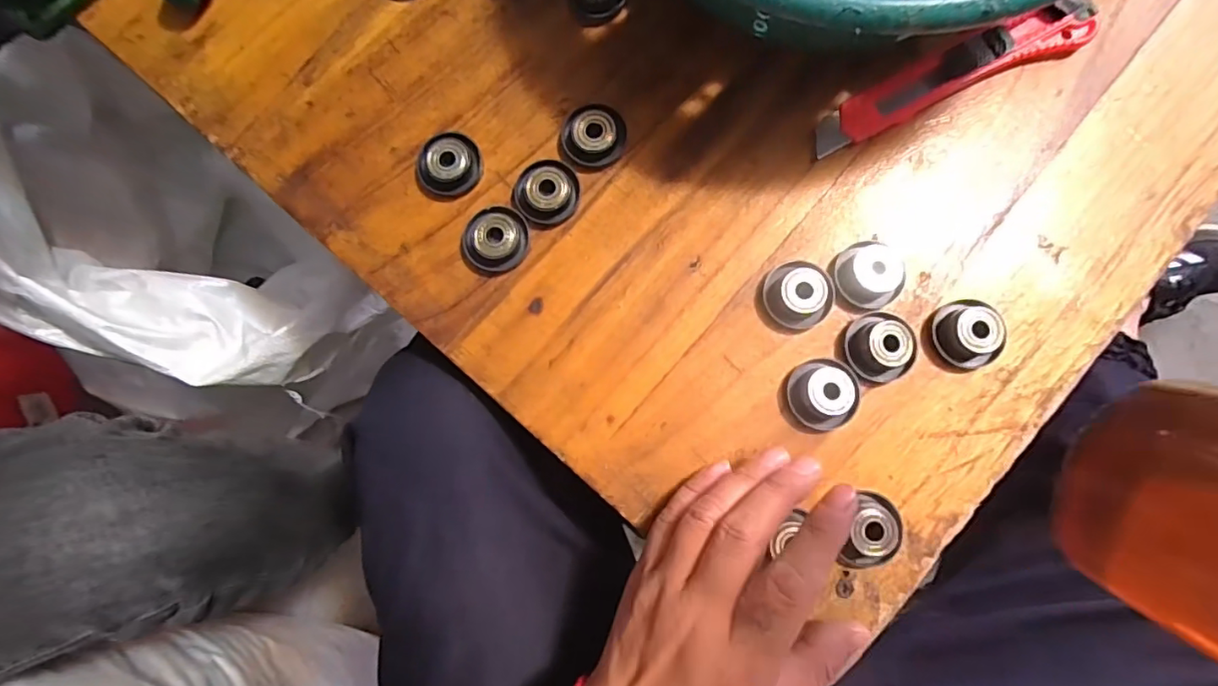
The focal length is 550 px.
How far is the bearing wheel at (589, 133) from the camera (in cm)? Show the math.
Opposite edges: (559, 137), (626, 137)
True span ≈ 3.4 cm
Apparent span = 626 − 559 = 67 px
Depth = focal length × true span / apparent span = 550 × 3.4 / 67 = 27.9 cm
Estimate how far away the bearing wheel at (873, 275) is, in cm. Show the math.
Opposite edges: (832, 274), (905, 274)
True span ≈ 3.5 cm
Apparent span = 905 − 832 = 73 px
Depth = focal length × true span / apparent span = 550 × 3.5 / 73 = 26.4 cm
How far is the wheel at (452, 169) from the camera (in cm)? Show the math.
Opposite edges: (415, 165), (481, 165)
True span ≈ 3.3 cm
Apparent span = 481 − 415 = 66 px
Depth = focal length × true span / apparent span = 550 × 3.3 / 66 = 27.5 cm
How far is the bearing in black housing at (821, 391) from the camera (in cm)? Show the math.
Opposite edges: (783, 394), (859, 394)
True span ≈ 3.5 cm
Apparent span = 859 − 783 = 76 px
Depth = focal length × true span / apparent span = 550 × 3.5 / 76 = 25.3 cm
